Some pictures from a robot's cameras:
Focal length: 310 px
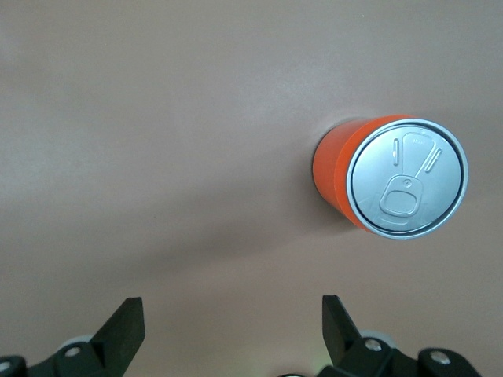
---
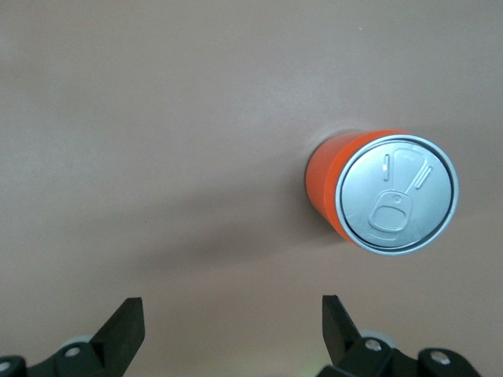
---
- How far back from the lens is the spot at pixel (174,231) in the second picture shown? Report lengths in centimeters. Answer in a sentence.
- The spot at pixel (174,231) in the second picture shown lies at roughly 63.1 cm from the camera.
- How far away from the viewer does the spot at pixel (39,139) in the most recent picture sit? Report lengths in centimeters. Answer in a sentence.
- By my estimate, the spot at pixel (39,139) in the most recent picture is 60.8 cm from the camera.
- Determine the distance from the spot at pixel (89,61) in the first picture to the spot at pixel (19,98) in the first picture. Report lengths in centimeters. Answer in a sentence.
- Measured point to point, the spot at pixel (89,61) in the first picture and the spot at pixel (19,98) in the first picture are 16.1 cm apart.
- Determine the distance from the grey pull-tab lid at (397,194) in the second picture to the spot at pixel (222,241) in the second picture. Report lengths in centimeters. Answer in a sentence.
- The distance from the grey pull-tab lid at (397,194) in the second picture to the spot at pixel (222,241) in the second picture is 35.7 cm.
